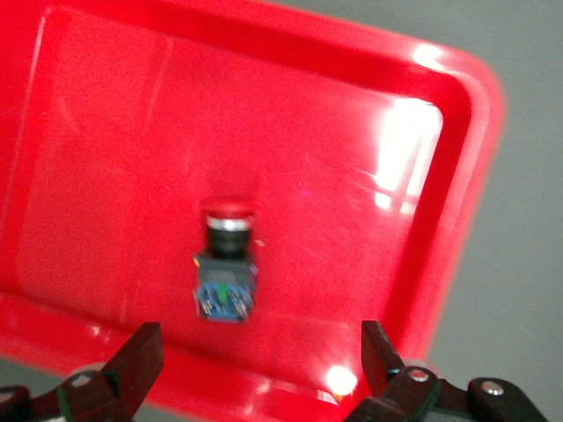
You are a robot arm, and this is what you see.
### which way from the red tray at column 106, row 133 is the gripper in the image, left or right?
Right

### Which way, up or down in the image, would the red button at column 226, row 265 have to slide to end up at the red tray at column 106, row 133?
Up

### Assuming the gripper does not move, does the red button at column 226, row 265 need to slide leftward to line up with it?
Nope

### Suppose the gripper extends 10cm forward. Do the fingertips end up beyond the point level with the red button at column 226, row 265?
Yep

